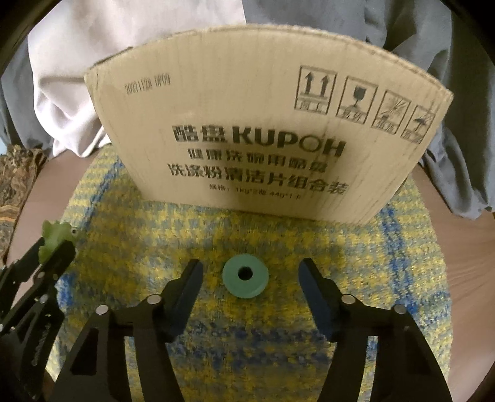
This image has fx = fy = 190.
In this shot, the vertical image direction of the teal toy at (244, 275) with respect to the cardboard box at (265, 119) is down.
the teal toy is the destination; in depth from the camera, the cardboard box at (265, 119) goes farther
